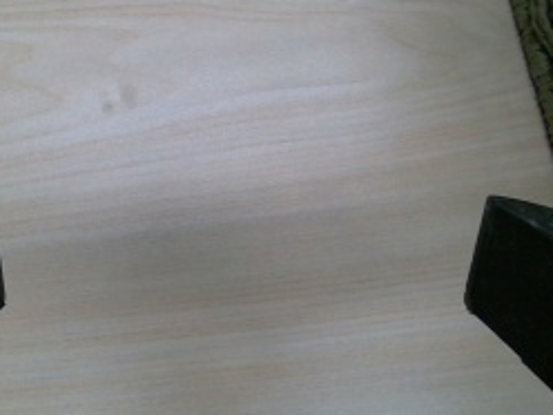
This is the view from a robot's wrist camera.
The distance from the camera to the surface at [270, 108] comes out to 17.9 cm.
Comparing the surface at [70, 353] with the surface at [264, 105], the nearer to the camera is the surface at [70, 353].
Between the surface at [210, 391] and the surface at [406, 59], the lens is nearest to the surface at [210, 391].
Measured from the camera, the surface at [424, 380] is 16.9 cm away.
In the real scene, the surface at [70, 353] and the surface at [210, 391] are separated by 4.8 cm, point to point.
